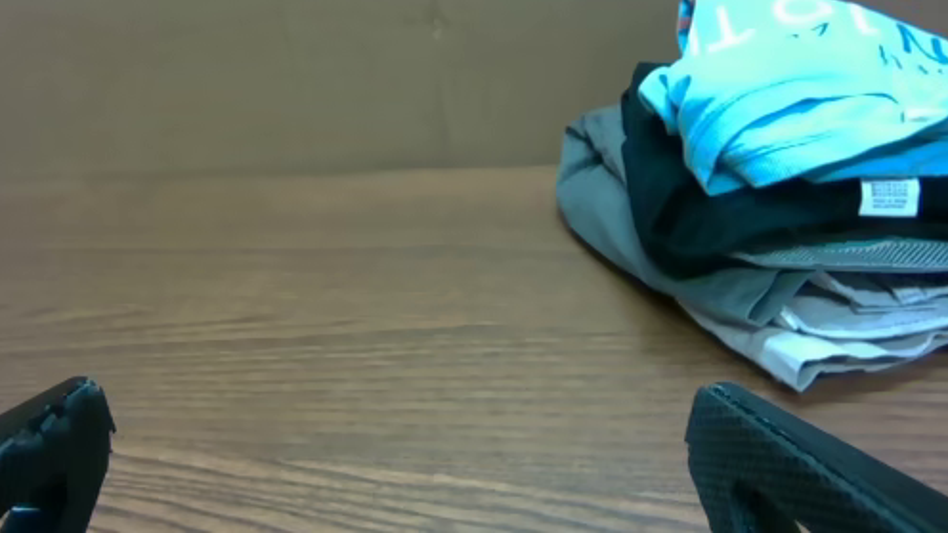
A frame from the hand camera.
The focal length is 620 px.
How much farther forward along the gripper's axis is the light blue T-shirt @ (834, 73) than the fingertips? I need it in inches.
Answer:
10.2 in
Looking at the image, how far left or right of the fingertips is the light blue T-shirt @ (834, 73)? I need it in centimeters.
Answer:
right by 23.6 cm
